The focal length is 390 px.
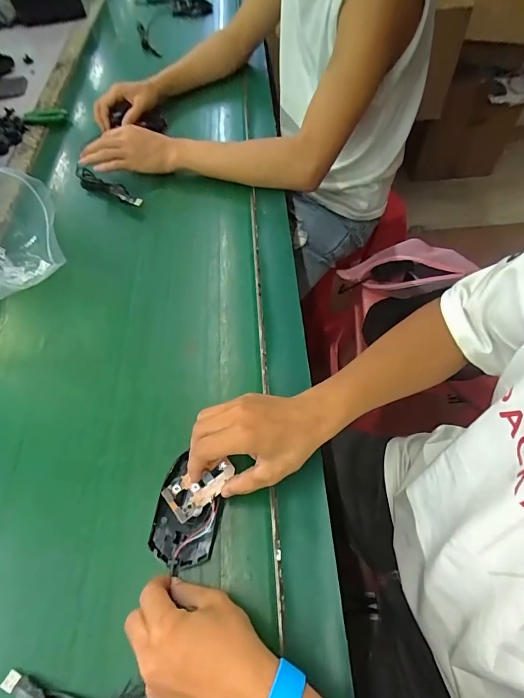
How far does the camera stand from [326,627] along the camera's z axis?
1.124 feet

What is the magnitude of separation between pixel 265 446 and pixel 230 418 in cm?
4.0

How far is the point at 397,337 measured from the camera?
1.365 feet

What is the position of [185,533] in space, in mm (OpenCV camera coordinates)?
(-74, 180, 383)

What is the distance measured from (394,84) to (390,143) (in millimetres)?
129

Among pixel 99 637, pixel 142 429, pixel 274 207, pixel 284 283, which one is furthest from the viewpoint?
pixel 274 207

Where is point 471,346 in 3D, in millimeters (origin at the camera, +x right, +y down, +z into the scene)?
(207, -2, 389)

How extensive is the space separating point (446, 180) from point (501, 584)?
196.4 centimetres

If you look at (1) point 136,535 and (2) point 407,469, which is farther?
(2) point 407,469

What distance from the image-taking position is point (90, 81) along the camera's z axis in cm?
130.3

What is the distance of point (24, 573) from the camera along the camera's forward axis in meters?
0.378

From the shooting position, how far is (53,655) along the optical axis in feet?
1.118

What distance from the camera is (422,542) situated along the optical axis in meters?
0.441

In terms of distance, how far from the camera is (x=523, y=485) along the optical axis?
11.25 inches

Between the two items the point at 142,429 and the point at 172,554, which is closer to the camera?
the point at 172,554

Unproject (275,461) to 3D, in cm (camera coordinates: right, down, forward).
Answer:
(1.2, 10.0, 35.0)

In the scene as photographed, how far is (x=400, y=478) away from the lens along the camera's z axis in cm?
54.1

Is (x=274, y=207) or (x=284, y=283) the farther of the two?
(x=274, y=207)

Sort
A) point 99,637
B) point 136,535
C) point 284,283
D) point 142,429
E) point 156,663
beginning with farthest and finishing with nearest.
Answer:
point 284,283 > point 142,429 > point 136,535 > point 99,637 > point 156,663

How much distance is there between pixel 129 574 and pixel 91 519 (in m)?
0.068

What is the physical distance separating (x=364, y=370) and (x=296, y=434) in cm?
10.3

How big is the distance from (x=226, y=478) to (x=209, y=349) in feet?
0.585

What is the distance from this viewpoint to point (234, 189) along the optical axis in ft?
2.203
